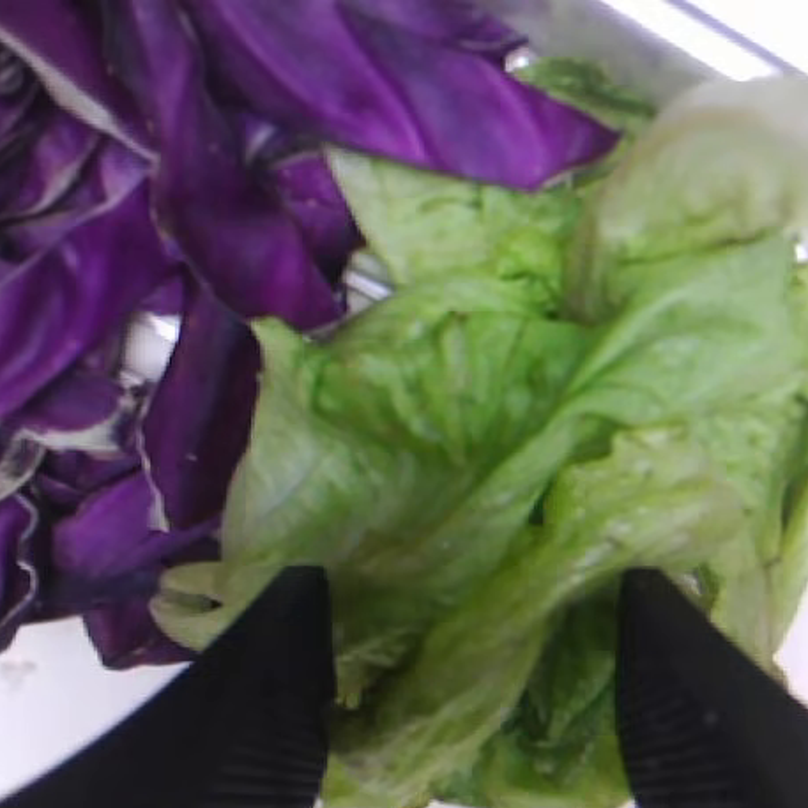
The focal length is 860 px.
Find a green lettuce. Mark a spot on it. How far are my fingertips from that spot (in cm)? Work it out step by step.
Where the fingertips would meet: pixel (475, 636), depth ≈ 11.9 cm
Green lettuce: pixel (580, 398), depth ≈ 10.8 cm
Forward = object depth - fingertip depth = 10.8 - 11.9 = -1.1 cm
Right of the fingertips ≈ 1.3 cm
Down from the fingertips ≈ -3.3 cm
Total distance = sqrt(forward^2 + right^2 + down^2) = sqrt((-1.1)^2 + 1.3^2 + (-3.3)^2) = 3.7 cm
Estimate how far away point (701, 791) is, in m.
0.07
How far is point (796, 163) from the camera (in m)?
0.09
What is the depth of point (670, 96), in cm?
12.2
